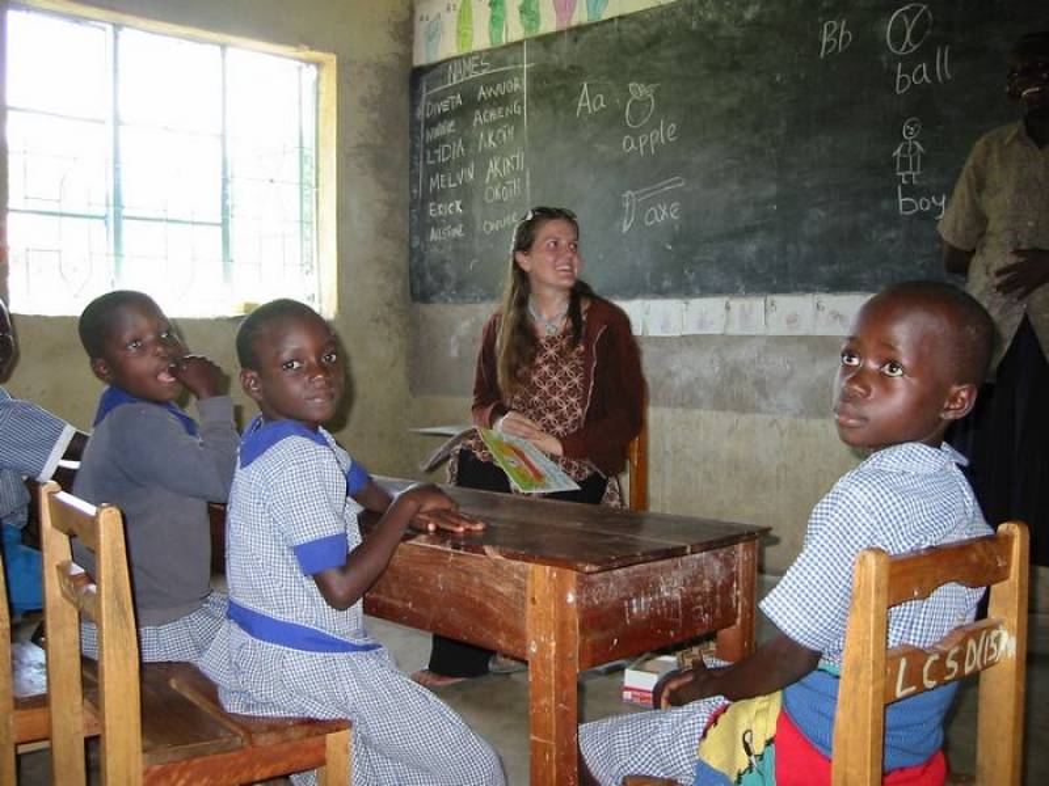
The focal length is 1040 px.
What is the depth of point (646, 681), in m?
3.021
